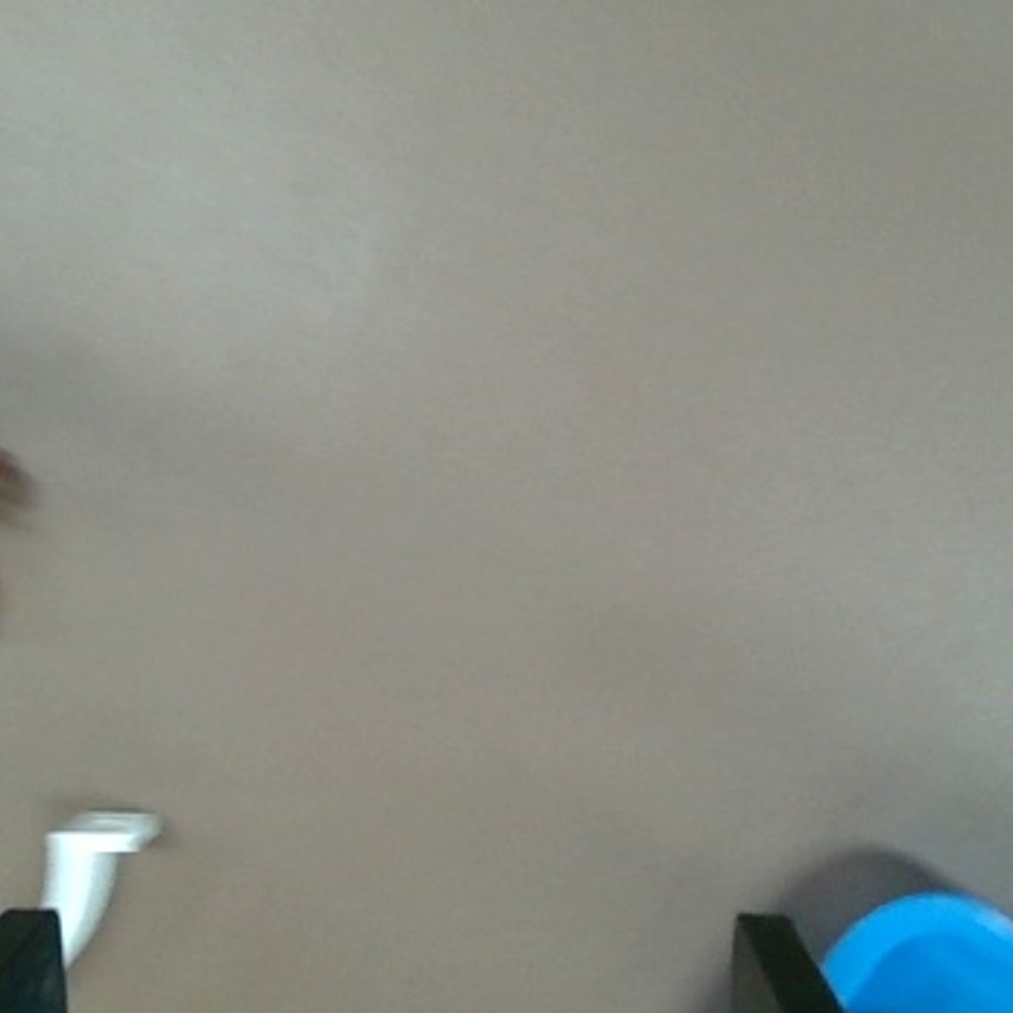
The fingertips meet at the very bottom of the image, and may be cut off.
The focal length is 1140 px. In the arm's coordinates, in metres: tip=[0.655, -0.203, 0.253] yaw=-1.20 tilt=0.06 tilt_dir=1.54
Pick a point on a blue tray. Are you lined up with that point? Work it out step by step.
Blue tray: at (938, 970)
Where the gripper would land: (480, 665)
Gap right in the picture ≈ 0.169 m
Gap up in the picture ≈ -0.117 m
Picture right, in the arm's axes = (cos(yaw), sin(yaw)) = (cos(-1.20), sin(-1.20)) = (0.362, -0.932)
Picture up, in the arm's axes = (-sin(yaw), cos(yaw)) = (0.932, 0.362)
Move = gap right × picture right + gap up × picture up = 0.169 × (0.362, -0.932) + (-0.117) × (0.932, 0.362) = (-0.048, -0.200) m
Target = tip + move = (0.655, -0.203) + (-0.048, -0.200) = (0.607, -0.403) m
Distance to move = √((-0.048)² + (-0.200)²) = 0.206 m
Lined up (within 0.02 m)? 0.206 ≥ 0.02, so no
